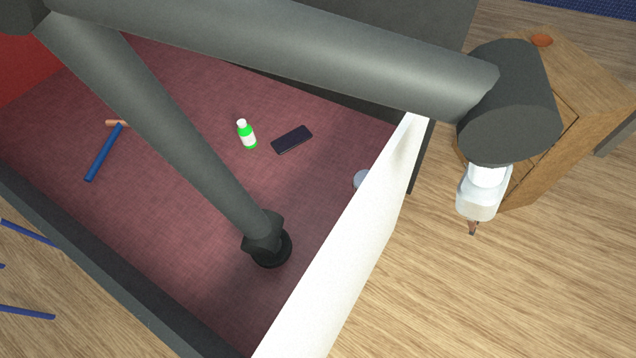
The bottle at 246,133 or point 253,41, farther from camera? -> bottle at 246,133
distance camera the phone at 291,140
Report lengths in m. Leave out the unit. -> 1.050
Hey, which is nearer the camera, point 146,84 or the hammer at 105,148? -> point 146,84
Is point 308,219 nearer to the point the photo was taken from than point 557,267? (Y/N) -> Y
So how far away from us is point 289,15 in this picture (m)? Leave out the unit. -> 0.262
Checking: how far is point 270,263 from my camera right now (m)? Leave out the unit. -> 0.794
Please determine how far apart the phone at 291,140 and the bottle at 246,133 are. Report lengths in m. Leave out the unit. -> 0.153
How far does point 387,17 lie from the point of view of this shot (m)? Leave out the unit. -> 1.053
